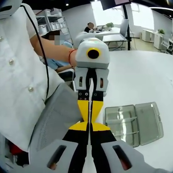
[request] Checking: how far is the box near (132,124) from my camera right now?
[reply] about 22.7 cm
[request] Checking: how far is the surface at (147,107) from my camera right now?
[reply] about 23.2 cm
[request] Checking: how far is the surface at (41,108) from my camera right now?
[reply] about 18.0 cm
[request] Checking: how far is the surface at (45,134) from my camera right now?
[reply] about 18.1 cm
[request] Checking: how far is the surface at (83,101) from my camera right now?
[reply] about 13.9 cm
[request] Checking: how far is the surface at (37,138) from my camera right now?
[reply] about 15.2 cm
